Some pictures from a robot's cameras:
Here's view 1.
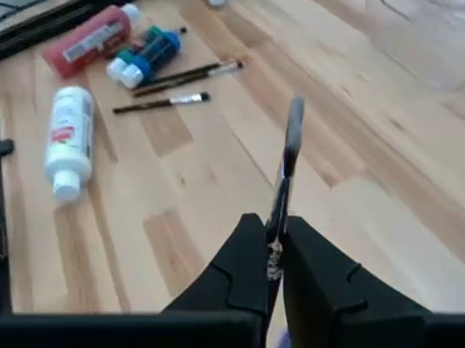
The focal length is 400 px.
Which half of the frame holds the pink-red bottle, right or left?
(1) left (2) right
(1) left
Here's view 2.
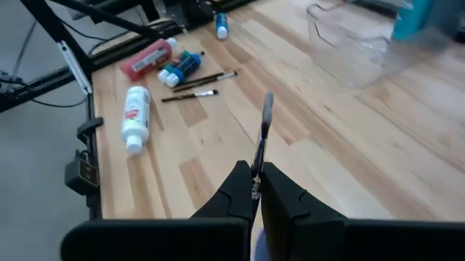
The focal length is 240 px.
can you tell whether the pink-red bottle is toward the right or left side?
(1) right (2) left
(2) left
